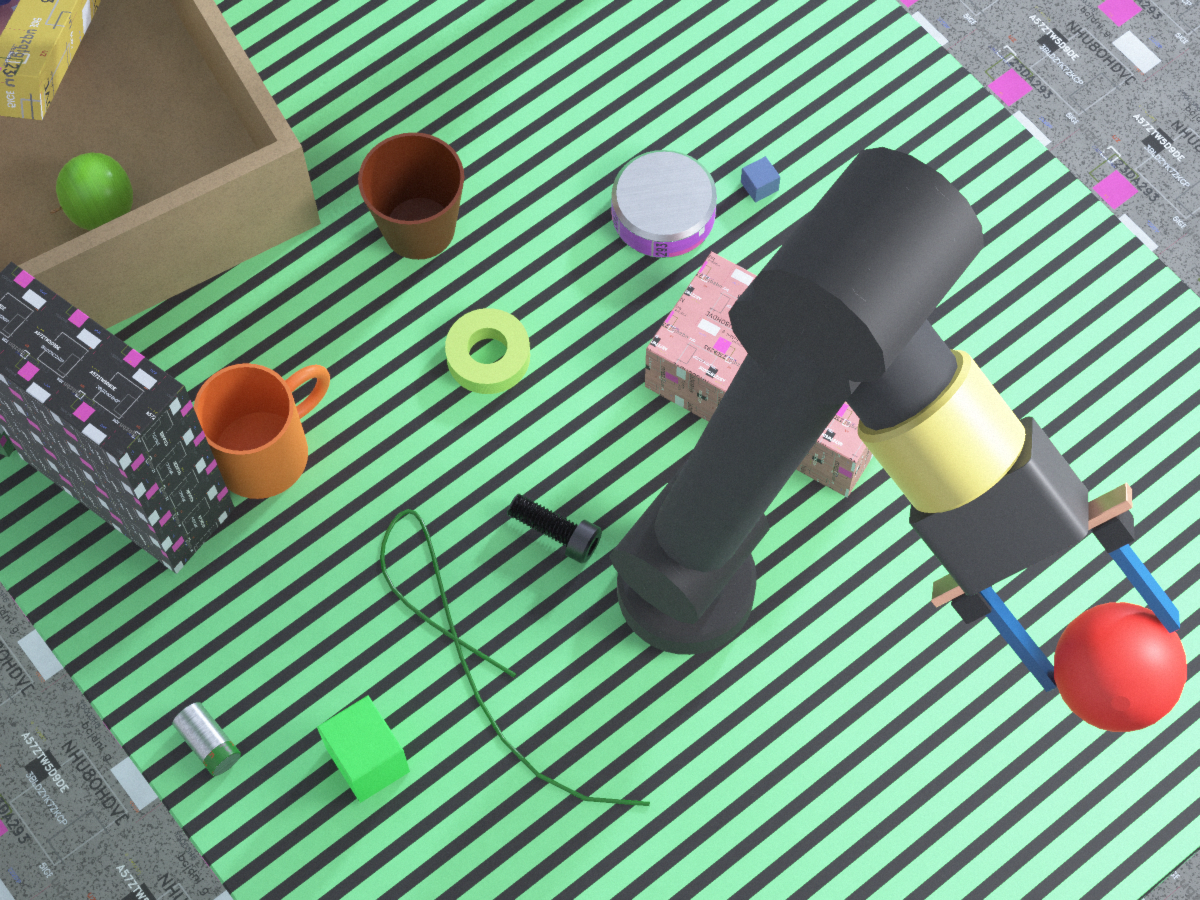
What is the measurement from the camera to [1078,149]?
9.446 feet

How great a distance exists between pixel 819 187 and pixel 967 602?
2.135ft

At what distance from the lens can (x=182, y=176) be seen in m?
1.849

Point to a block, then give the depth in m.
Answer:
(760, 179), 1.821 m

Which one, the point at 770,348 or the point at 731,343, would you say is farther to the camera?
the point at 731,343

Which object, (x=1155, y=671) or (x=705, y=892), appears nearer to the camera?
(x=1155, y=671)

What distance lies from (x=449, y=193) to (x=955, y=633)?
0.535m

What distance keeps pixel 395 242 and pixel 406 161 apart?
6.7 cm

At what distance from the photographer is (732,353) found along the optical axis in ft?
5.599

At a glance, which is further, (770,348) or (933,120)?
(933,120)

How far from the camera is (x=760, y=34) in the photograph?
6.250 ft

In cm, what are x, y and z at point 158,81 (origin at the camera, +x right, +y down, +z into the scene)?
(-37.2, -31.0, 188.7)

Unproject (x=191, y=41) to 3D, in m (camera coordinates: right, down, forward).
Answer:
(-0.347, -0.347, 1.903)

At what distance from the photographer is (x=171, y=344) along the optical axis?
1.790m

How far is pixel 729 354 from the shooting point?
1.706 meters

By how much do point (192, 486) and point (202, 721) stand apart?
17.2 cm

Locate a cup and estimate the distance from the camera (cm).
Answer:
(413, 192), 183.2 cm

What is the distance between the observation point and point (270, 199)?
1763 mm

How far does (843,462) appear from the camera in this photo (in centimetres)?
168.2
